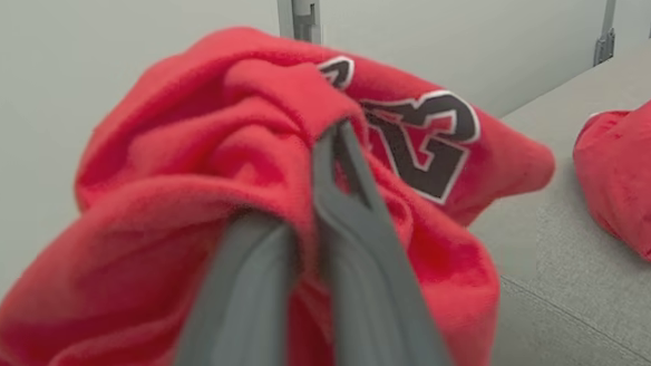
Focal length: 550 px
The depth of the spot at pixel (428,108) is 5.0 inches.
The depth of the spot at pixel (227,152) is 3.6 inches.
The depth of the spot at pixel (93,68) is 23.2 inches.
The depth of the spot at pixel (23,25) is 20.6 inches.
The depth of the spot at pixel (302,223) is 3.1 inches.
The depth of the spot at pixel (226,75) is 4.1 inches.
